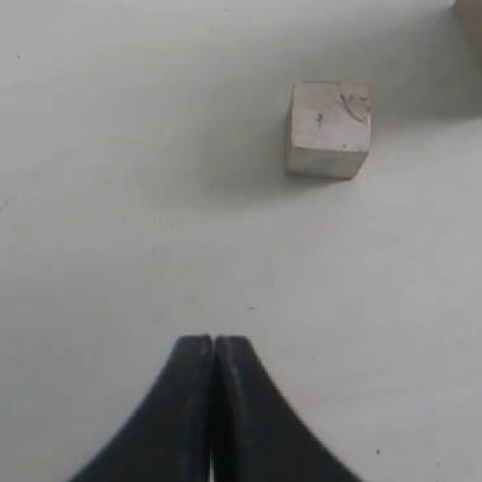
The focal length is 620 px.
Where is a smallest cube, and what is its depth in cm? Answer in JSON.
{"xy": [330, 112], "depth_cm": 32.0}
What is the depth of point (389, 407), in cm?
31.1
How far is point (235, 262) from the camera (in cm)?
33.7
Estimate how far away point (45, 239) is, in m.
0.344
